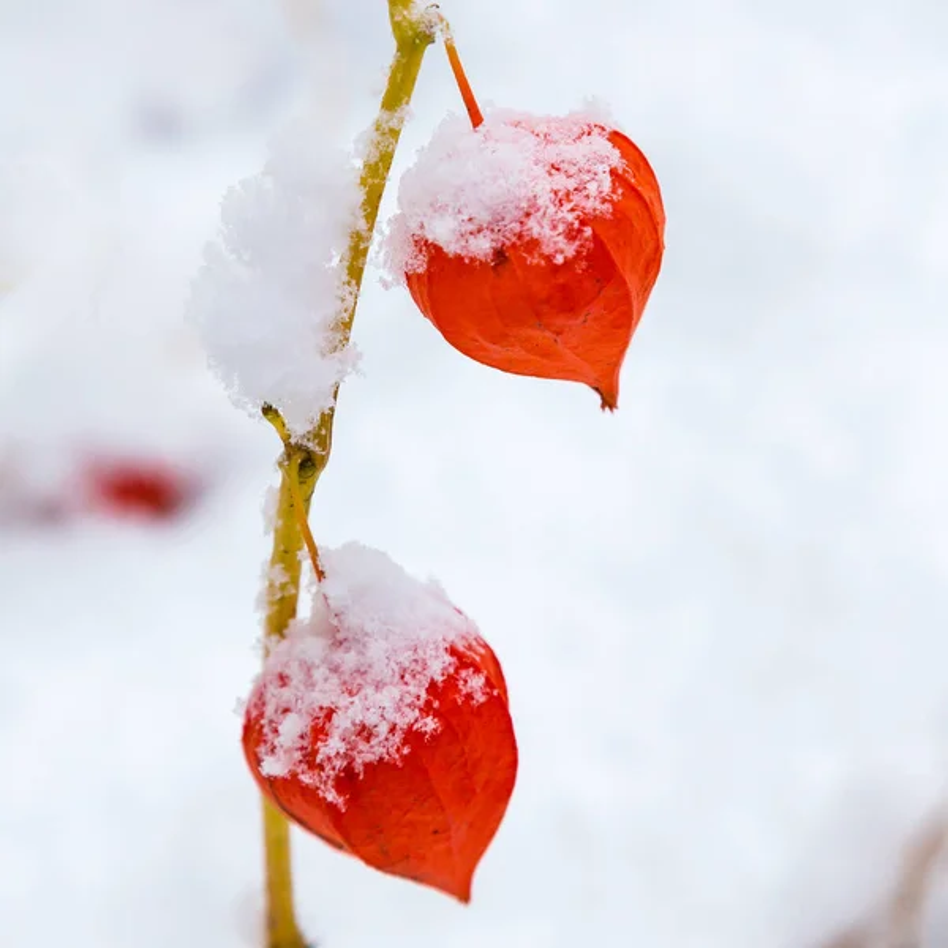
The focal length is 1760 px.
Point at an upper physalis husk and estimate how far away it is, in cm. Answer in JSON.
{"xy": [531, 240], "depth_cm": 24.8}
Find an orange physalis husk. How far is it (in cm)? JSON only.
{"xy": [411, 787], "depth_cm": 27.1}
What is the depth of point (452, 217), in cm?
25.0
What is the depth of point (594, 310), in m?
0.252
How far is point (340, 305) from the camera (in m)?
0.266
